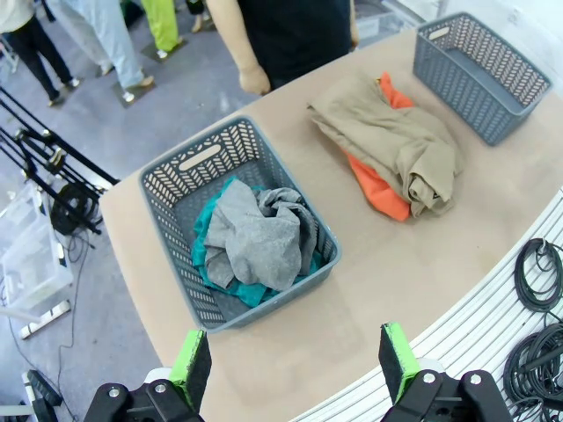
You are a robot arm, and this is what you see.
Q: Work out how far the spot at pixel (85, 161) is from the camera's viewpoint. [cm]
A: 131.6 centimeters
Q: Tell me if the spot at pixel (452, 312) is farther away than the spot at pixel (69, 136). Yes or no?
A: no
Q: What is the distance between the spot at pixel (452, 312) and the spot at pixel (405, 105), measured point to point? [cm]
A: 46.2 centimeters
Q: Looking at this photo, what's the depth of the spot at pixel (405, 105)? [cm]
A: 59.4 centimeters
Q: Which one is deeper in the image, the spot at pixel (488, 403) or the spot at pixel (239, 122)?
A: the spot at pixel (239, 122)
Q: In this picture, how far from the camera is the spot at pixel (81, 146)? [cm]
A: 186.5 centimeters
